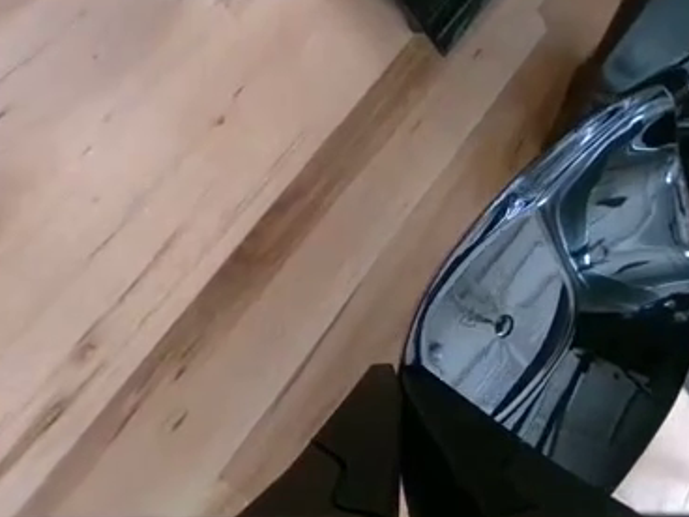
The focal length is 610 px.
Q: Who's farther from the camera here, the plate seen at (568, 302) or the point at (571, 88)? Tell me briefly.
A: It's the point at (571, 88).
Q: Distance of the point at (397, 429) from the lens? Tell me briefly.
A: Looks like 3.1 in.
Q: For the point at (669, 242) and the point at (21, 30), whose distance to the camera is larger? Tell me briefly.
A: The more distant is the point at (21, 30).
